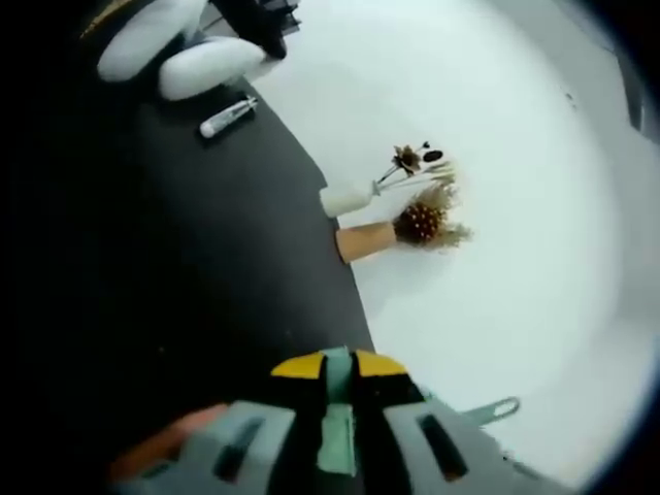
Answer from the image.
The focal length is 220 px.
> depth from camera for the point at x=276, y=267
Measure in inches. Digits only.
7.4
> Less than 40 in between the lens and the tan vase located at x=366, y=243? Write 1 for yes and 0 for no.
1
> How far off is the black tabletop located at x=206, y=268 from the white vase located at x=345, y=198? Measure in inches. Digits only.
16.4
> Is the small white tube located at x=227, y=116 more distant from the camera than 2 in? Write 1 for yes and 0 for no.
1
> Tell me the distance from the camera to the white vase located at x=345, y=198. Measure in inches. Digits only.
19.3
